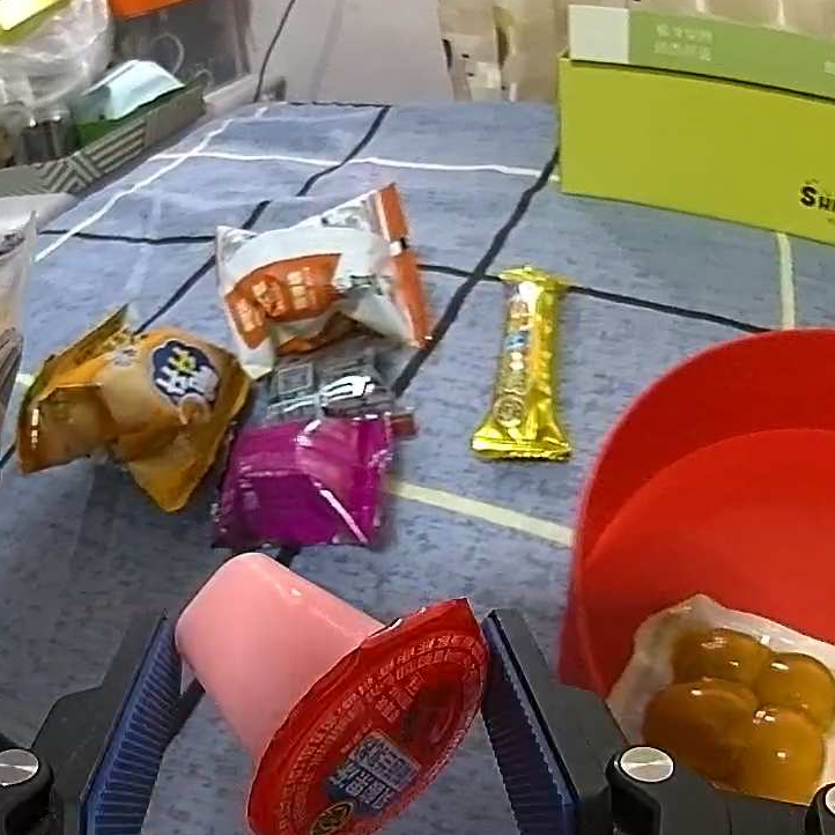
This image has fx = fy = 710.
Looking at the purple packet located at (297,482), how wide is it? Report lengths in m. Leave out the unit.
0.056

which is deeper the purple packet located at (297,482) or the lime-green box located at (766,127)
lime-green box

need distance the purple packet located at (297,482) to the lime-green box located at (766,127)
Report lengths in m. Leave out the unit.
0.350

